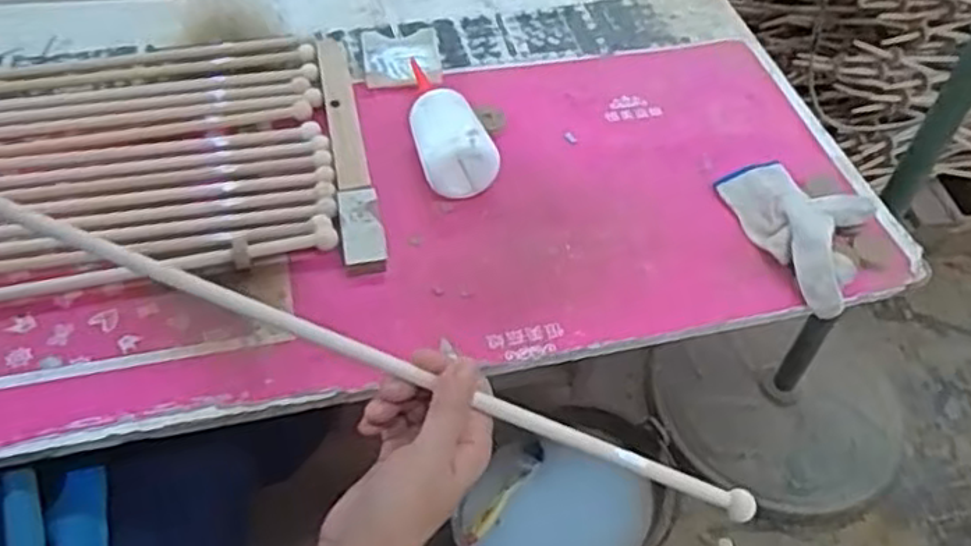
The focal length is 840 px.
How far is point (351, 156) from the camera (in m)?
0.746
